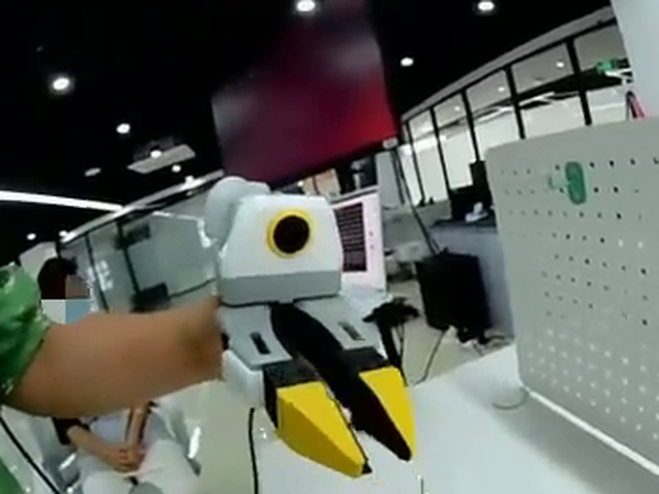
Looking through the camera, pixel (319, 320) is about 22 cm away.
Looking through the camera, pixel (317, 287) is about 24 cm away.
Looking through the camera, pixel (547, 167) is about 38 cm away.
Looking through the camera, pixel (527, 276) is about 47 cm away.
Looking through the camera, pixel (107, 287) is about 552 cm away.
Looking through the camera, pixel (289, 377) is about 17 cm away.
